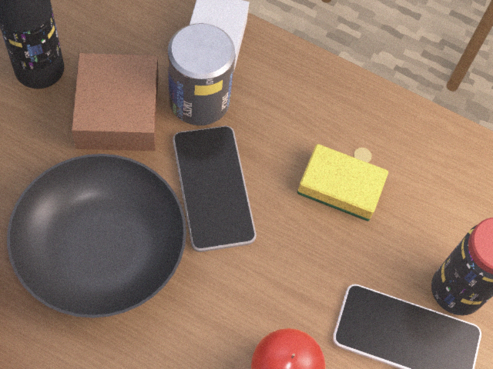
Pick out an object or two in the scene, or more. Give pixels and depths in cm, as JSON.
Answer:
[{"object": "can", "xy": [200, 73], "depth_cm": 90.7}]

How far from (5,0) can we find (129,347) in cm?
38.4

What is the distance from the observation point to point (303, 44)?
106.7 centimetres

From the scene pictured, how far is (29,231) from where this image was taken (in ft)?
2.98

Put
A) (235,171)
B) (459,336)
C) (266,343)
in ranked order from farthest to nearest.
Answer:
(235,171)
(459,336)
(266,343)

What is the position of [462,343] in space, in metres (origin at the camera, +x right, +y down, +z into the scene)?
(0.232, 0.171, 0.903)

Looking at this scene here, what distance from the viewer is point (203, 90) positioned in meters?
0.93

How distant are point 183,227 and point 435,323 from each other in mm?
292

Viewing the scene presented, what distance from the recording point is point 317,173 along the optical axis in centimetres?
95.6

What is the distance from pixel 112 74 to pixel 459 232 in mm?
440

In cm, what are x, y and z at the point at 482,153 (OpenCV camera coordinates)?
(28.6, -3.8, 101.7)

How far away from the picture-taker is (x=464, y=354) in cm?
89.8

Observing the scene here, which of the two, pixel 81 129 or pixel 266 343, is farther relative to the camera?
pixel 81 129

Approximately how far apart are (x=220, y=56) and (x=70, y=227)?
0.25m

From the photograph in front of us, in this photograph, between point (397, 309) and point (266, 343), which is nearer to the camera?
point (266, 343)

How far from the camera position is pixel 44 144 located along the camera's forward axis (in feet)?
3.21

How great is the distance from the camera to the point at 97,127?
0.94 metres

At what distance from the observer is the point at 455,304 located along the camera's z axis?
0.90 m
